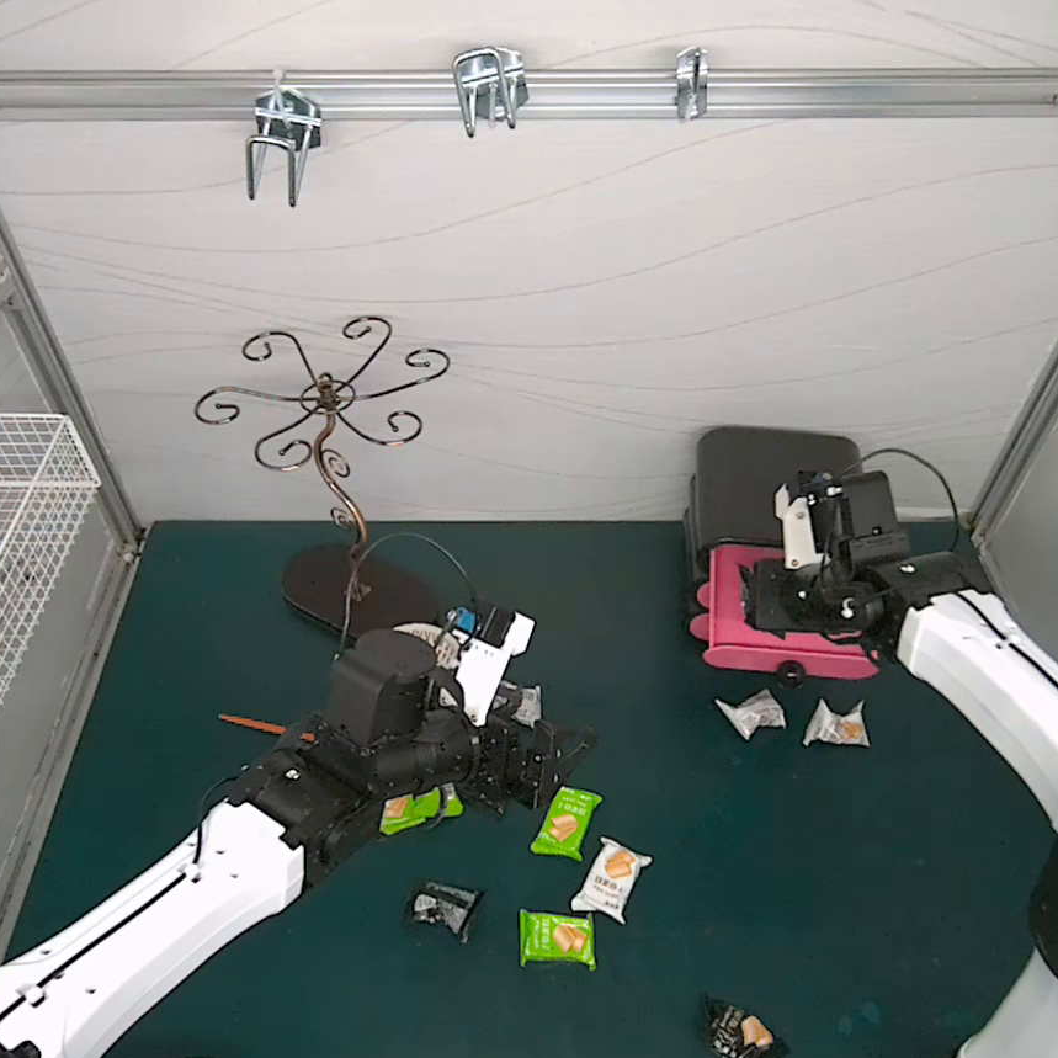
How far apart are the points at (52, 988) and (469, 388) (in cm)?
83.5
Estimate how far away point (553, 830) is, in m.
0.941
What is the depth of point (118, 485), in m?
1.208
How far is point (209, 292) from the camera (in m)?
1.015
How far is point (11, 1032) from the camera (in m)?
0.424
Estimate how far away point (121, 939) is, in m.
0.472
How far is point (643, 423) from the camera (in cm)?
117.6
